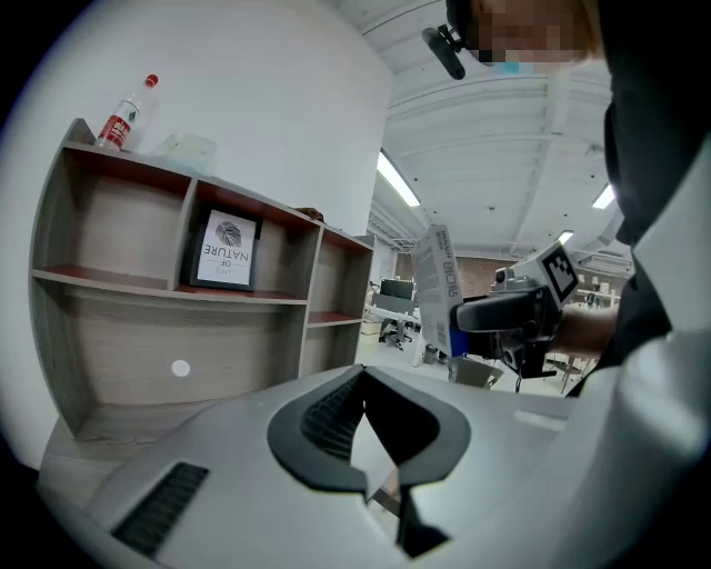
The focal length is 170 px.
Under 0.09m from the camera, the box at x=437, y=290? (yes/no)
no
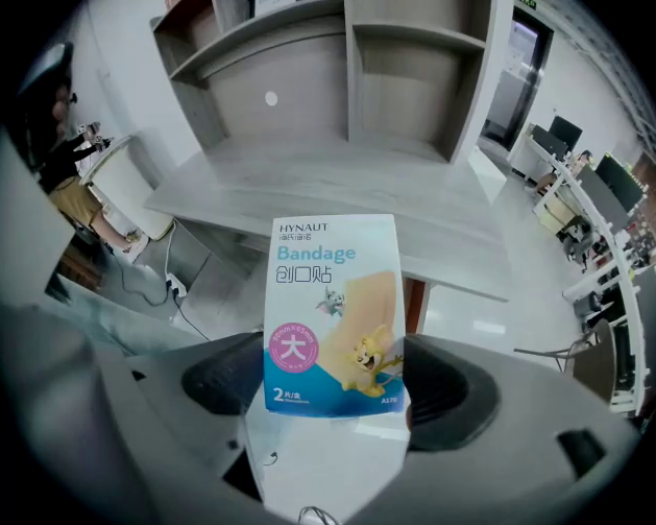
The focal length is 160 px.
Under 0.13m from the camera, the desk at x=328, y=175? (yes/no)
no
